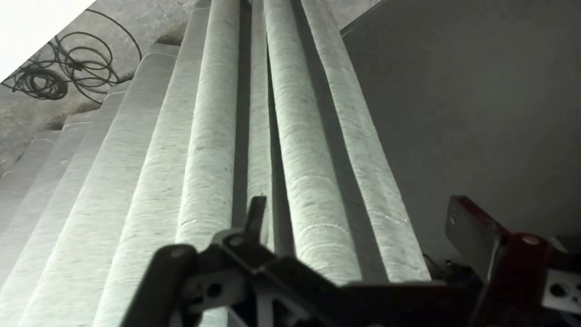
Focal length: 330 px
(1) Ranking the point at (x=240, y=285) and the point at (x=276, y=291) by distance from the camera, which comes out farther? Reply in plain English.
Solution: The point at (x=240, y=285) is further.
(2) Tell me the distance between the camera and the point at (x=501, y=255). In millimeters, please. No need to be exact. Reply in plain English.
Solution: 102 mm, roughly.
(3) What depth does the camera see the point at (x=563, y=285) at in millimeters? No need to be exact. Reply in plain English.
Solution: Somewhere near 112 mm.
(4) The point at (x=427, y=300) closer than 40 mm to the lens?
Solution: no
